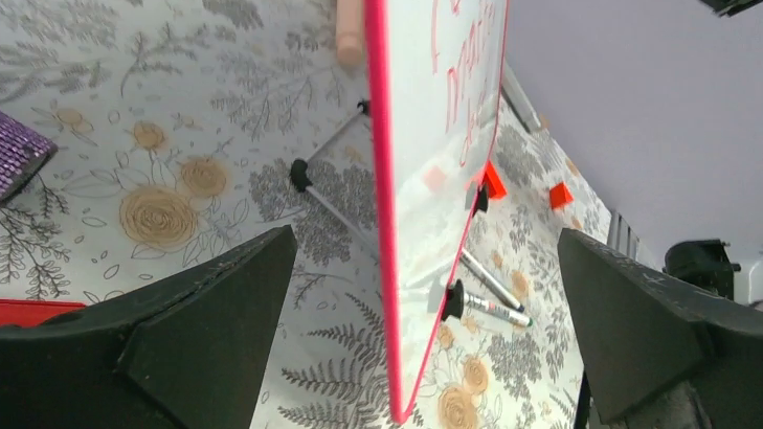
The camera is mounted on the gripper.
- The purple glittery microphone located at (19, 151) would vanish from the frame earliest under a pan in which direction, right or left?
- Right
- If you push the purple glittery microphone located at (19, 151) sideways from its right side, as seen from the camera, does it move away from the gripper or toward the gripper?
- Away from the gripper
